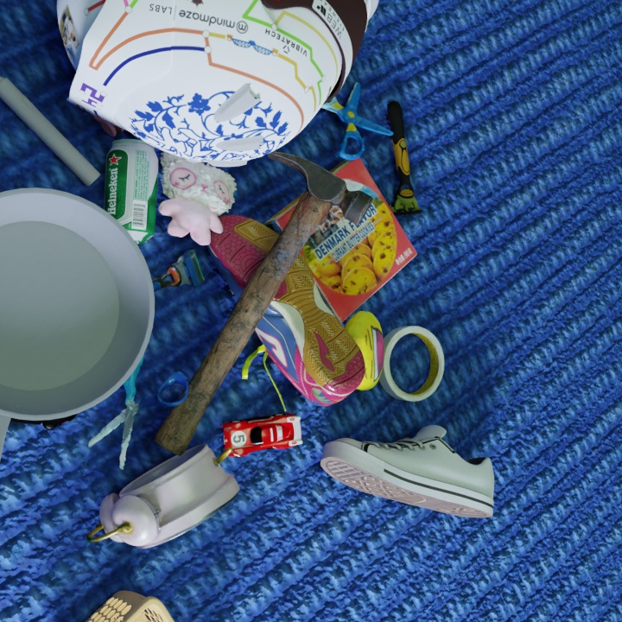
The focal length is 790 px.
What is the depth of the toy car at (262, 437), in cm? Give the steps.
Opposite edges: (224, 441), (301, 429)
Real size across the view ≈ 8.8 cm
Size in pixels = sqrt((301 - 224)^2 + (441 - 429)^2) = 78 px
Distance from the camera = focal length * real size / size in pixels = 790 * 8.8 / 78 = 89.1 cm
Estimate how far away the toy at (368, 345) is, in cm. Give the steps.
Opposite edges: (359, 311), (374, 386)
Real size across the view ≈ 9.0 cm
Size in pixels = sqrt((374 - 359)^2 + (386 - 311)^2) = 76 px
Distance from the camera = focal length * real size / size in pixels = 790 * 9.0 / 76 = 93.6 cm
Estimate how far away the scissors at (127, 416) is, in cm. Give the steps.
Opposite edges: (186, 377), (119, 468)
Real size across the view ≈ 11.3 cm
Size in pixels = sqrt((186 - 119)^2 + (468 - 377)^2) = 113 px
Distance from the camera = focal length * real size / size in pixels = 790 * 11.3 / 113 = 79.0 cm
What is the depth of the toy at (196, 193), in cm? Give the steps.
Opposite edges: (161, 180), (235, 200)
Real size across the view ≈ 8.1 cm
Size in pixels = sqrt((235 - 161)^2 + (200 - 180)^2) = 77 px
Distance from the camera = focal length * real size / size in pixels = 790 * 8.1 / 77 = 83.1 cm
